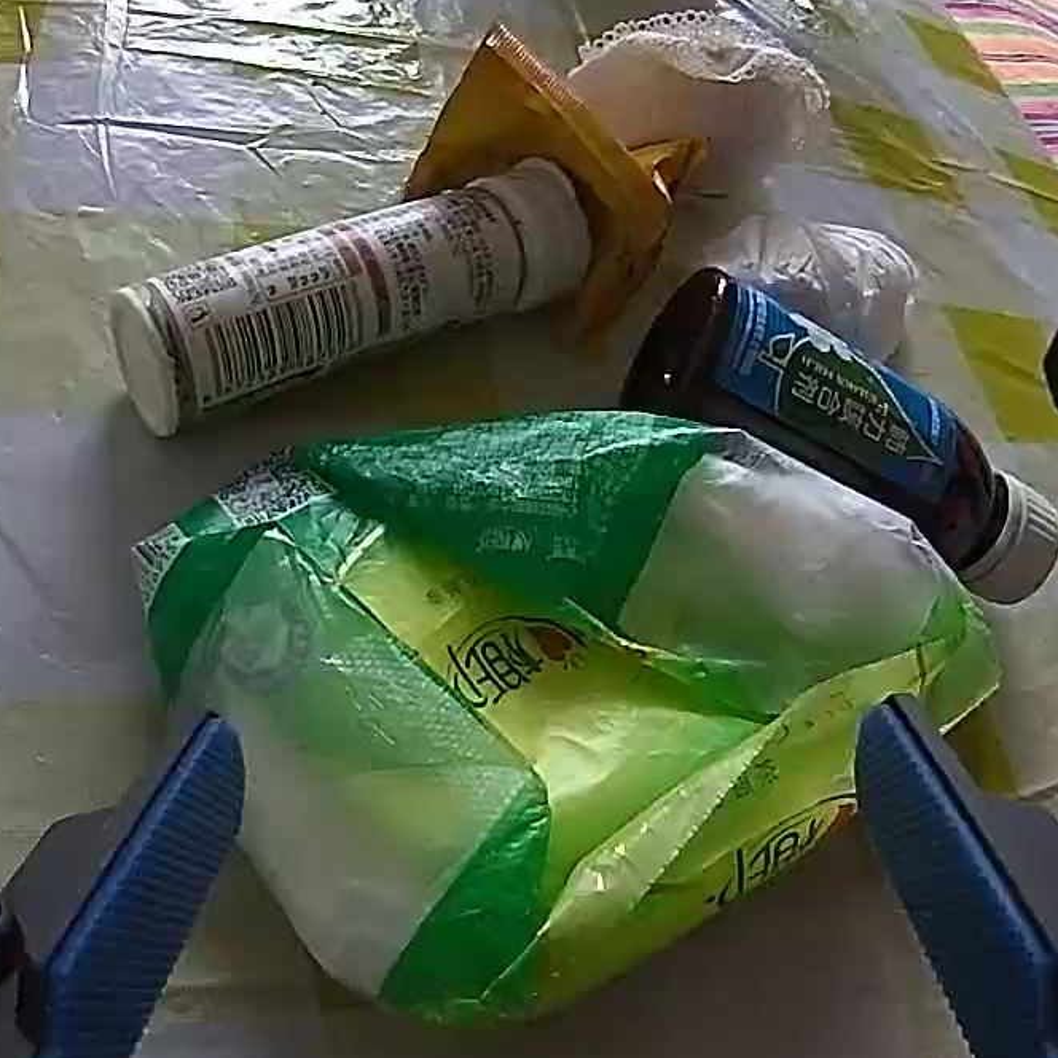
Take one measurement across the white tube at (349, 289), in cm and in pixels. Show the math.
Real size ≈ 2.7 cm
Endpoints: (327, 224), (371, 351)
Apparent size = √((371 − 327)² + (351 − 224)²) = 134 px
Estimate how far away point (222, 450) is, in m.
0.184
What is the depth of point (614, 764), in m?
0.145
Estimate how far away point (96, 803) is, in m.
0.140
